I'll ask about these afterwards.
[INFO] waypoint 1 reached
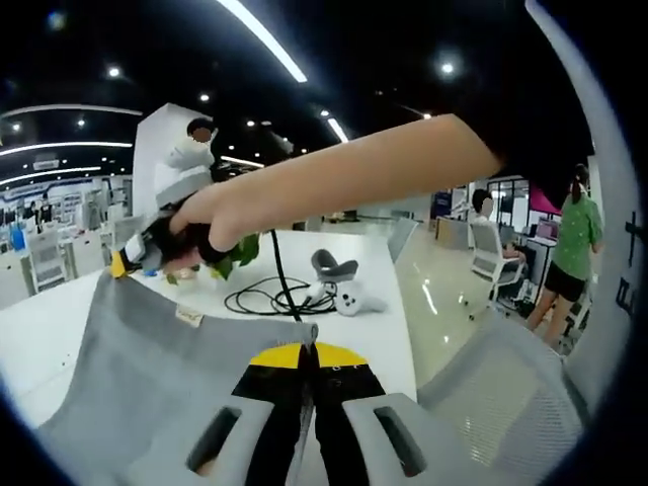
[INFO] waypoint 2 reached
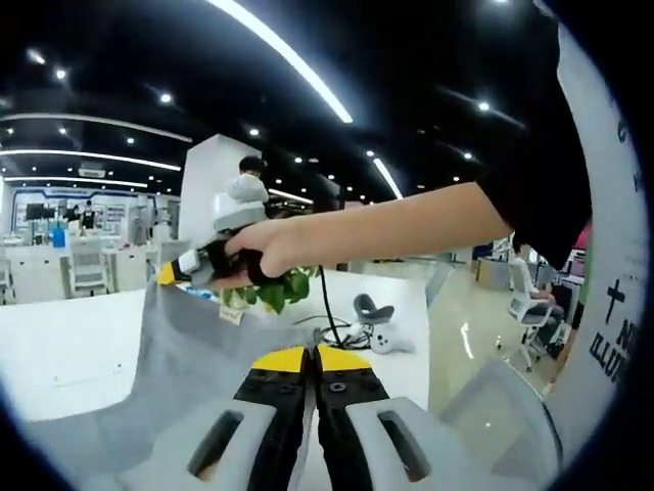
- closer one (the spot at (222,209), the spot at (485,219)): spot at (485,219)
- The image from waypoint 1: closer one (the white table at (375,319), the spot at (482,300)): white table at (375,319)
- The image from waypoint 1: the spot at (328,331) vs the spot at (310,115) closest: spot at (328,331)
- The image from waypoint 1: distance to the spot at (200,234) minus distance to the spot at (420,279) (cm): -270
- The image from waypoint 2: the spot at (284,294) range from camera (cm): 66
